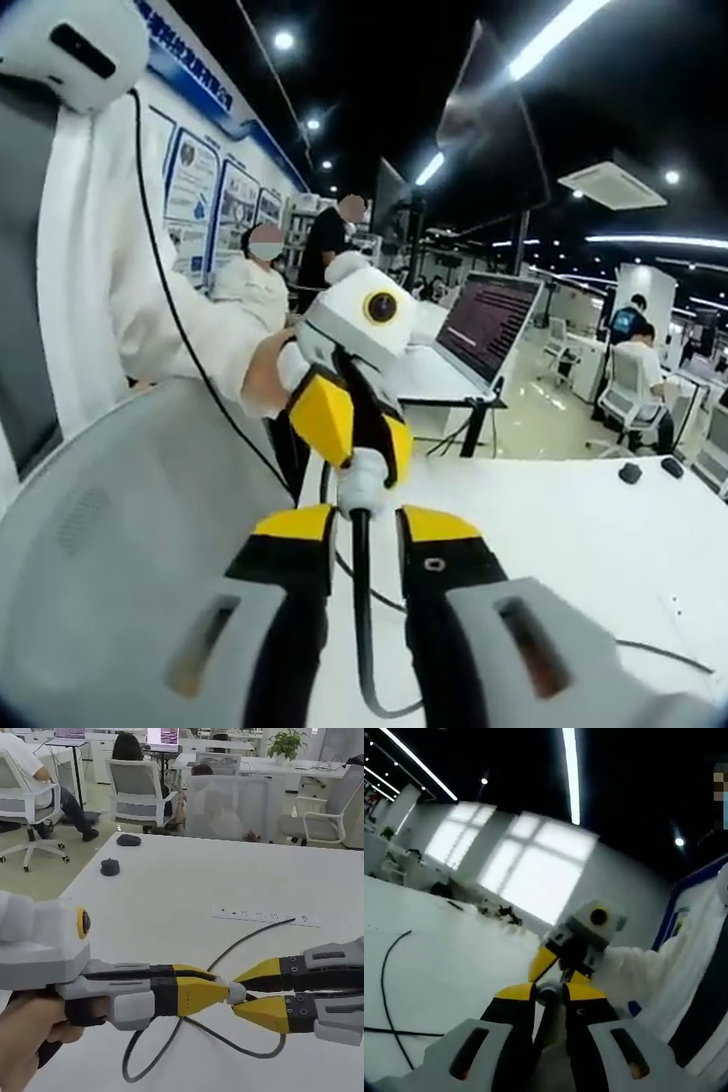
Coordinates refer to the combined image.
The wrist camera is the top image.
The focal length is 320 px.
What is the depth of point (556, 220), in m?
4.42
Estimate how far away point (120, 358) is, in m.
0.24
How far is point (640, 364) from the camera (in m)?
1.74
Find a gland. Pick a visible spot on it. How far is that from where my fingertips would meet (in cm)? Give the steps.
Where the fingertips would meet: pixel (381, 512), depth ≈ 12.5 cm
Gland: pixel (361, 483), depth ≈ 11.9 cm
Forward = object depth - fingertip depth = 11.9 - 12.5 = -0.6 cm
Right of the fingertips ≈ -0.8 cm
Down from the fingertips ≈ -1.6 cm
Distance = √(forward² + right² + down²) = √((-0.6)² + (-0.8)² + (-1.6)²) = 1.9 cm
